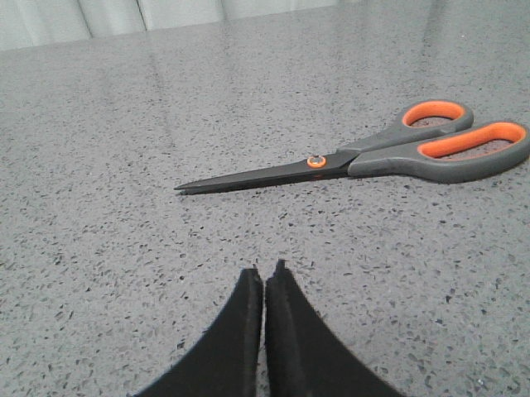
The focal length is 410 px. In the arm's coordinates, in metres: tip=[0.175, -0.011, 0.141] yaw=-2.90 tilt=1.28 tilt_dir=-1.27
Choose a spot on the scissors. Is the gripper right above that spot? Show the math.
Scissors: at (355, 162)
Spot straight below the gripper: (282, 371)
Error right in the picture ≈ 0.046 m
Error up in the picture ≈ 0.114 m
Picture right, in the arm's axes = (cos(yaw), sin(yaw)) = (cos(-2.90), sin(-2.90)) = (-0.971, -0.239)
Picture up, in the arm's axes = (-sin(yaw), cos(yaw)) = (0.239, -0.971)
Move = error right * picture right + error up * picture up = 0.046 * (-0.971, -0.239) + 0.114 * (0.239, -0.971) = (-0.017, -0.122) m
New position = tip + move = (0.175, -0.011) + (-0.017, -0.122) = (0.158, -0.133) m
Distance to move = sqrt((-0.017)^2 + (-0.122)^2) = 0.123 m
Lined up (within 0.02 m)? 0.123 >= 0.02, so no
